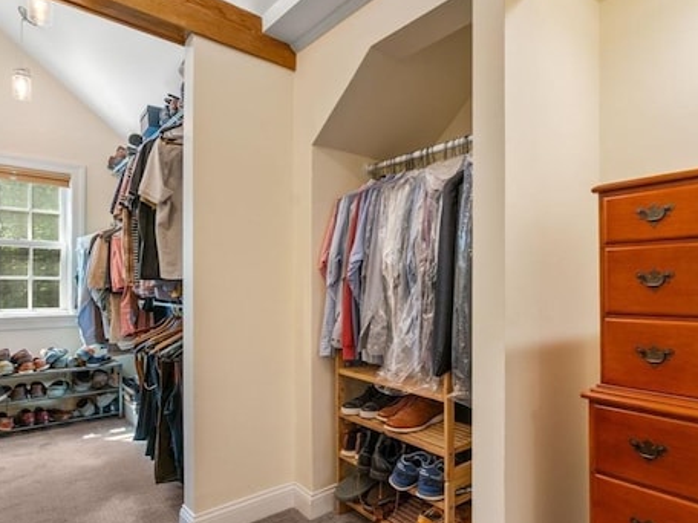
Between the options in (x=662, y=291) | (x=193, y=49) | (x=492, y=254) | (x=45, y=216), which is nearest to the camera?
(x=662, y=291)

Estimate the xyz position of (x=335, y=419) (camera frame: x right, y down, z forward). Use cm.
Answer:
(-6, 80, 217)

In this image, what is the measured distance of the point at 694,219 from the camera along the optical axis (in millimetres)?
984

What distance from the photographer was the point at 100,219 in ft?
13.8

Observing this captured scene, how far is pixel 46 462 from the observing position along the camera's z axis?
9.58ft

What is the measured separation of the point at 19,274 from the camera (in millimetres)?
3963

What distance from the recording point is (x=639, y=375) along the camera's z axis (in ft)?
3.45

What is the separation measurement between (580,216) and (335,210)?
1099 mm

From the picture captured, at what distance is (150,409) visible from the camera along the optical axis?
2318mm

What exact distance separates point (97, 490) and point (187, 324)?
1314 millimetres

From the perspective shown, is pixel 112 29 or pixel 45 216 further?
pixel 45 216

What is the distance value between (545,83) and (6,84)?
4.14m

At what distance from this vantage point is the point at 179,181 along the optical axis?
2.16 m

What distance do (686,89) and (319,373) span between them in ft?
6.35

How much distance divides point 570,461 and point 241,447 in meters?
1.43

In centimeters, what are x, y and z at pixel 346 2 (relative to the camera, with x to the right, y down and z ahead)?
(0, -109, 191)

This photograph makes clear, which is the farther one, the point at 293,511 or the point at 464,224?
the point at 293,511

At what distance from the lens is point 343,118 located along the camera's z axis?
6.83 feet

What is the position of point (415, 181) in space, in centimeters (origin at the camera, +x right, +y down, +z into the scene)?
(27, -32, 176)

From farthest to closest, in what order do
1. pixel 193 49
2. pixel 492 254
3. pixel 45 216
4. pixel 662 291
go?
pixel 45 216 > pixel 193 49 > pixel 492 254 > pixel 662 291

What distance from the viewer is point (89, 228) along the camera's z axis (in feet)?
13.6

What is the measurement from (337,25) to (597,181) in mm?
1326

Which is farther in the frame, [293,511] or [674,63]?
[293,511]
